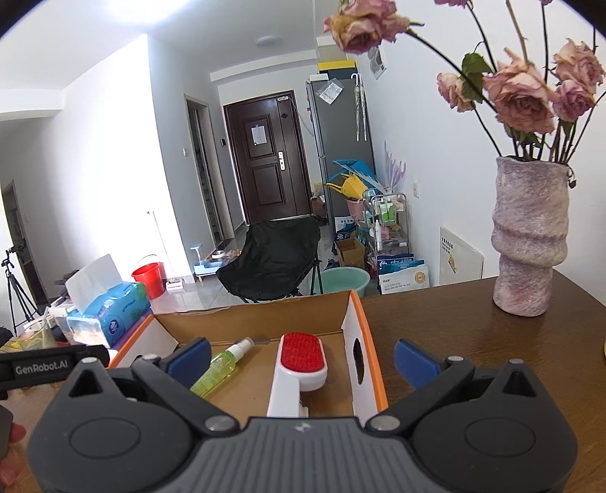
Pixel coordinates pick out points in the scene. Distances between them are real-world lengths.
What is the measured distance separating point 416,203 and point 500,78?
5.201 feet

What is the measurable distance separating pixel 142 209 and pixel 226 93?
2.70 metres

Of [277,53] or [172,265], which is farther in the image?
[277,53]

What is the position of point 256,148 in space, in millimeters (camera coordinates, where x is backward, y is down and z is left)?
(-4233, -2038, 779)

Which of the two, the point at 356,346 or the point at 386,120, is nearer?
the point at 356,346

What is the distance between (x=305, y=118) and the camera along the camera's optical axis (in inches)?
157.11

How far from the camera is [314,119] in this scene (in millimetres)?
2536

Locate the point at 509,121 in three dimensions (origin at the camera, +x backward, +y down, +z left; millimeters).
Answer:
(-180, -141, -190)

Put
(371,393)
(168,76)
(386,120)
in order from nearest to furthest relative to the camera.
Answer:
(371,393)
(386,120)
(168,76)

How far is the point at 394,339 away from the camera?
14.92 inches

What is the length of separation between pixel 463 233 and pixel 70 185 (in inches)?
146.75

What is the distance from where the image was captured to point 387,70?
148.9 cm

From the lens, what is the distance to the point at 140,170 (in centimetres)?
227.8

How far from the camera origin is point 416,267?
5.051ft

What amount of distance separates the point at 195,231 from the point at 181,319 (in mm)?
2762

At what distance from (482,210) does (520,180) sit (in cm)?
71.7

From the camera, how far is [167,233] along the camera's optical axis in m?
2.55

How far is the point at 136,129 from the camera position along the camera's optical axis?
2110 mm

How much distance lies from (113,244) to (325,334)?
10.117ft

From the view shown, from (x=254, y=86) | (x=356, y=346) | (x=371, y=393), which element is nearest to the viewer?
(x=371, y=393)

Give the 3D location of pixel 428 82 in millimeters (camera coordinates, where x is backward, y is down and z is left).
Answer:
(-1011, -906, -587)

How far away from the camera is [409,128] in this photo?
145.7cm

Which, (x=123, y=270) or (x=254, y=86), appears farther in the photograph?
(x=254, y=86)
